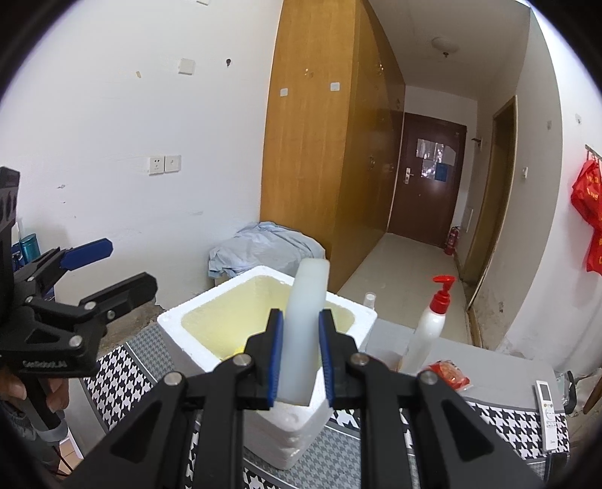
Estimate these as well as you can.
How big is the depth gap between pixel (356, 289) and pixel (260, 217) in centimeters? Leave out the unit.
33

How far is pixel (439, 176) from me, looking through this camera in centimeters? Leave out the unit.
295

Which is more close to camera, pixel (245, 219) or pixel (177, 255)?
pixel (177, 255)

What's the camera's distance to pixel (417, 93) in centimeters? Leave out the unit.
263

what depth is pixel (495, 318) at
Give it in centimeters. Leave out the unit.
112

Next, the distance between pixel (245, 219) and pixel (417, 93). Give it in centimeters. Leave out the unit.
339

